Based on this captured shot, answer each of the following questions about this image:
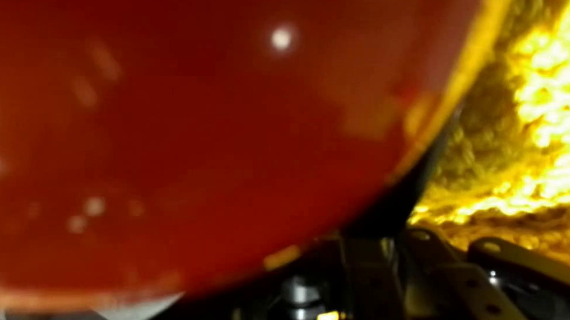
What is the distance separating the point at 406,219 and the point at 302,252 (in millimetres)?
42

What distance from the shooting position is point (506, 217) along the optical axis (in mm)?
167

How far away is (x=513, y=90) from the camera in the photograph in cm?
15.0

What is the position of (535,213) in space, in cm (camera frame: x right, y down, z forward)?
(9.9, 2.1, 16.6)

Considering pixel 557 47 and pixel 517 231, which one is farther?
pixel 517 231

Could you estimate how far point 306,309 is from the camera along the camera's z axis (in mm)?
121

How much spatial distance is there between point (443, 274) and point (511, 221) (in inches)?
3.40

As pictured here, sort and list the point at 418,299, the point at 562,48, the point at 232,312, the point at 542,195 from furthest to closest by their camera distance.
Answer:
the point at 542,195
the point at 562,48
the point at 418,299
the point at 232,312

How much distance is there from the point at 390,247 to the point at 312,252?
0.032 metres

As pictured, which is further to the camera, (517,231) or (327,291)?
(517,231)

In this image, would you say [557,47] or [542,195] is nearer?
[557,47]

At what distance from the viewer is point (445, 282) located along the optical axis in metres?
0.097

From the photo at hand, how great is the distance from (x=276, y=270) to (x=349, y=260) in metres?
0.019

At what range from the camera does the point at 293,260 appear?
0.377ft

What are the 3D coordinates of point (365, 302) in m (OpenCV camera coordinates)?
(0.017, 0.030, 0.089)

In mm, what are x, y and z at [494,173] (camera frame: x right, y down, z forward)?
(81, 5, 164)

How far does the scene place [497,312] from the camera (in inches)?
3.38

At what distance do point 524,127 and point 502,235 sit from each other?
45 millimetres

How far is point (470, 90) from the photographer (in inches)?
5.93

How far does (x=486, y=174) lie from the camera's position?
0.165 m

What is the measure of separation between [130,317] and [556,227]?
193 millimetres

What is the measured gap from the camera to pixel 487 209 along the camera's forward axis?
16.7cm

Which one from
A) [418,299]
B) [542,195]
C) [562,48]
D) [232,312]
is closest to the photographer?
[232,312]
